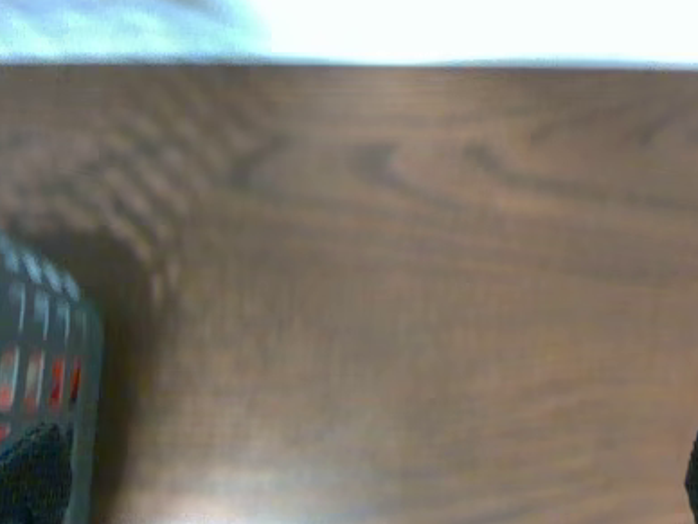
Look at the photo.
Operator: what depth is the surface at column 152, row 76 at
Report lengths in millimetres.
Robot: 457 mm from the camera.
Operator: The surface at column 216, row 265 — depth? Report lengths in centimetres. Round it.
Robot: Roughly 41 cm.
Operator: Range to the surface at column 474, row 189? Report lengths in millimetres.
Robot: 400 mm, roughly.
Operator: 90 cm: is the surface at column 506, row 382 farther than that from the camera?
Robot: No.
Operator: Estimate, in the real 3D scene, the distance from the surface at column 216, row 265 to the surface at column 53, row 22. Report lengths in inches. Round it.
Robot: Somewhere around 8 in.
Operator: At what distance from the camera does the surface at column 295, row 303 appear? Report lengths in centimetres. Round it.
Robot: Its depth is about 40 cm.
